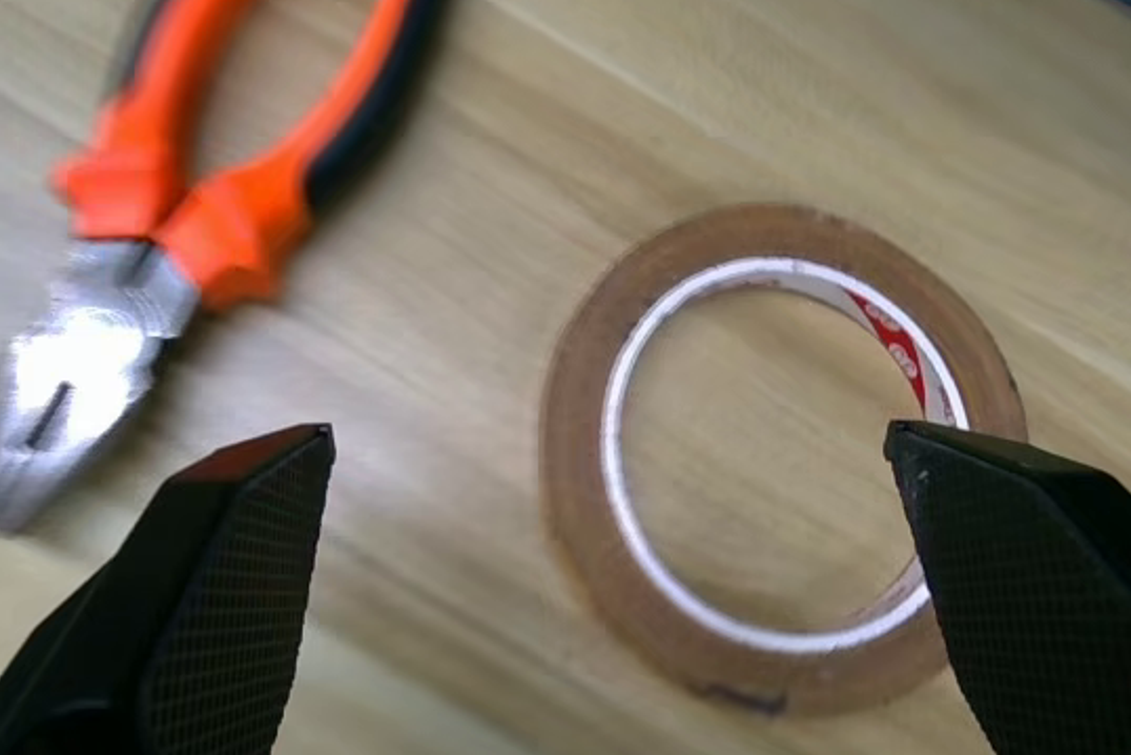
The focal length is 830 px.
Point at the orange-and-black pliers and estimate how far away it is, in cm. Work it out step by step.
Position in the image: (167, 251)
Opposite edges: (96, 130), (285, 256)
Apparent size = sqrt((285 - 96)^2 + (256 - 130)^2) = 227 px
Physical size ≈ 4.3 cm
Depth = focal length * physical size / apparent size = 830 * 4.3 / 227 = 15.7 cm
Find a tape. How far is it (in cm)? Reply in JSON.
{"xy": [802, 251], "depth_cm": 19.0}
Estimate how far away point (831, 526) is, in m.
0.181
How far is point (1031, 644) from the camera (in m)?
0.074
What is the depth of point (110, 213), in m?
0.155
